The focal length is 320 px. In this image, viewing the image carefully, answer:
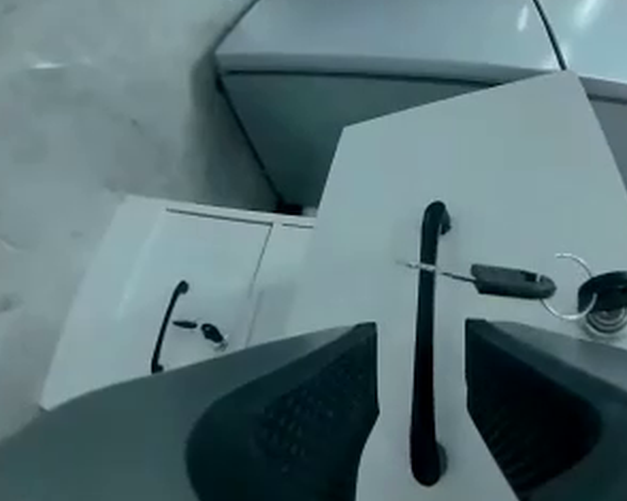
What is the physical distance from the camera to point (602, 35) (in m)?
0.365

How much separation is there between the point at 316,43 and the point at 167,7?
0.901ft

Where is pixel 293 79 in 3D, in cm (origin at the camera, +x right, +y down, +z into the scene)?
(-5.2, -31.2, 56.3)

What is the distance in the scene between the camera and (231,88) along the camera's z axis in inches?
24.81

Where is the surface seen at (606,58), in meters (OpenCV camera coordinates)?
(0.503, -0.322, 0.341)

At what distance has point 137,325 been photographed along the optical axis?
41.5cm

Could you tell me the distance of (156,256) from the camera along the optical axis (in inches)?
17.80

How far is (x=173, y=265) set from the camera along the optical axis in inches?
17.33

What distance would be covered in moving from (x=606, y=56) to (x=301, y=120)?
2.063 feet

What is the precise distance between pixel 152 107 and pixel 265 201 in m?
0.469

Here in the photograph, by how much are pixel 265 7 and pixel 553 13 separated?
0.643m

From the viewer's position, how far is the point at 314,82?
0.552 m

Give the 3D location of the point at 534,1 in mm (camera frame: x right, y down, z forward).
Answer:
(452, -533, 446)

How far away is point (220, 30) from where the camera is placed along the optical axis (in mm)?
610

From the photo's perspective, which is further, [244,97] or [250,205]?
[250,205]

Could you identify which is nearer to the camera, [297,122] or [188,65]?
[188,65]

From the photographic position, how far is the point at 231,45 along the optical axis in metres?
0.556

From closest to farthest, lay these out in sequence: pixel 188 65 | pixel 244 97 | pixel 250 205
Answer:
1. pixel 188 65
2. pixel 244 97
3. pixel 250 205

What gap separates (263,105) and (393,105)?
10.90 inches

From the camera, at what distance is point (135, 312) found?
1.387 feet

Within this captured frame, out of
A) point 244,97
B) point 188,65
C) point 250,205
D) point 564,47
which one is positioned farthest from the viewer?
point 250,205

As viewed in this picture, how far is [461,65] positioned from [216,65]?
50.7 cm

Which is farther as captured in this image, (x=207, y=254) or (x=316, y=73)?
(x=316, y=73)
